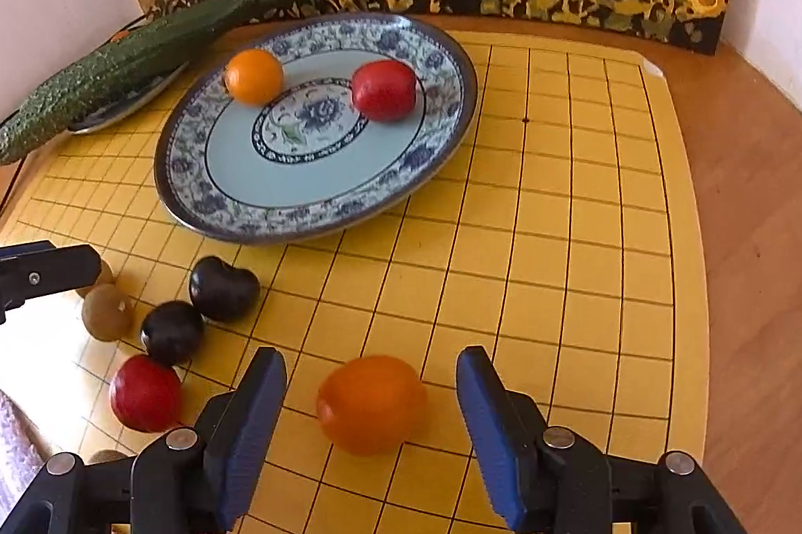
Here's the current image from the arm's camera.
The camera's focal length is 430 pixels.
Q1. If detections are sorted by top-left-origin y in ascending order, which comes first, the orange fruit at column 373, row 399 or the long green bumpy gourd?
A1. The long green bumpy gourd.

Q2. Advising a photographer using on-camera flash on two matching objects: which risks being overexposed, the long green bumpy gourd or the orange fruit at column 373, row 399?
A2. The orange fruit.

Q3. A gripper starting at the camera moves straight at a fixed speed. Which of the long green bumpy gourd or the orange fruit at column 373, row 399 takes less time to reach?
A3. The orange fruit.

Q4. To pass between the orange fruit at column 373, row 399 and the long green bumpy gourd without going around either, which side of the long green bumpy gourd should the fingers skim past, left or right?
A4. Right.

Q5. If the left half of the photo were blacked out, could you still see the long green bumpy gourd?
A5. No.

